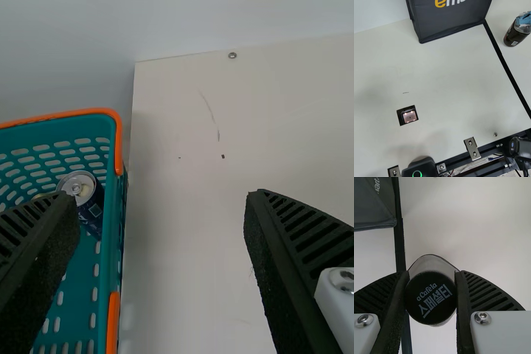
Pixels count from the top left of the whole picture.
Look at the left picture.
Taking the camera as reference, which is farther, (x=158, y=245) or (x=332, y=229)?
(x=158, y=245)

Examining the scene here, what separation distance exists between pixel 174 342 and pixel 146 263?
8.4 centimetres

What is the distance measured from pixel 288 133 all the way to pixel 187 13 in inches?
9.62

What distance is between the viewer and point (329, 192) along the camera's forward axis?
336 millimetres

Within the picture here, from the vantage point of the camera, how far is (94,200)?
0.369 m

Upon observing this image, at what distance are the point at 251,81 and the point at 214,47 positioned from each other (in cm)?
10.1

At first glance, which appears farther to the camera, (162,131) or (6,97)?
(6,97)

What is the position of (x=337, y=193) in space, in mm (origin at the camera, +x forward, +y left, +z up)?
(333, -189, -19)

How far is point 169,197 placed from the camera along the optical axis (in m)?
0.363

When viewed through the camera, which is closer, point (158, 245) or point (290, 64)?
point (158, 245)

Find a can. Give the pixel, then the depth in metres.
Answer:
(82, 192), 0.372 metres

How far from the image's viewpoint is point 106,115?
1.262 feet

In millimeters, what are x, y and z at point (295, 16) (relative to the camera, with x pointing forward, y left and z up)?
(448, -189, 257)

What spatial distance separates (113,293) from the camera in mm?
251

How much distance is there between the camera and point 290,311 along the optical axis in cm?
7.0

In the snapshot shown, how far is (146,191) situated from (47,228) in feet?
0.913

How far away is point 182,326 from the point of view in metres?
0.287

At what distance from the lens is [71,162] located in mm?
481
